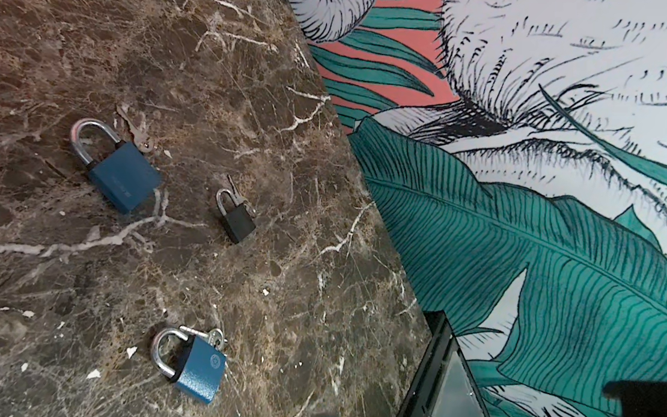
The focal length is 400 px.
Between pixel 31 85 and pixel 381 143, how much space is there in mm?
543

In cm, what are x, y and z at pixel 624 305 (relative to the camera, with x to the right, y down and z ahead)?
(42.8, 13.5, 63.1)

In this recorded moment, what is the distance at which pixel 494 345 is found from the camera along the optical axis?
73.5 cm

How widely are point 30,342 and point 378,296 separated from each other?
0.44 meters

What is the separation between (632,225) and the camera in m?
0.60

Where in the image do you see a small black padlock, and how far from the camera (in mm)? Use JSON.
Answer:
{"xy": [237, 217], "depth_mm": 391}

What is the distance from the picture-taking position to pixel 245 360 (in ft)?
1.18

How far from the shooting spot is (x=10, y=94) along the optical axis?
0.870 ft

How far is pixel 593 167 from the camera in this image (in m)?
0.60

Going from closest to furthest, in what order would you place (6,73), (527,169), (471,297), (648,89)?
(6,73) → (648,89) → (527,169) → (471,297)

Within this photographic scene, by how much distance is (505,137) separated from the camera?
640 millimetres

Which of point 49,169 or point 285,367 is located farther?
point 285,367

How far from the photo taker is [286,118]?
0.54 meters

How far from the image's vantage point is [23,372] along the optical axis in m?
0.22

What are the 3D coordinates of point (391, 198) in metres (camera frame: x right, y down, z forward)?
(0.102, -0.017, 0.748)

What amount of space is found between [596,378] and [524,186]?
0.32m

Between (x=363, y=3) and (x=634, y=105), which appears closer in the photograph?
(x=634, y=105)

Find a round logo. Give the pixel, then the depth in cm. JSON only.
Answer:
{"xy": [216, 362], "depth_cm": 31.6}

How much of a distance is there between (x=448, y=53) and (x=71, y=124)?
0.54m

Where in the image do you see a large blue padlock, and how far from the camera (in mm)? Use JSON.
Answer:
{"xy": [122, 172], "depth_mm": 299}
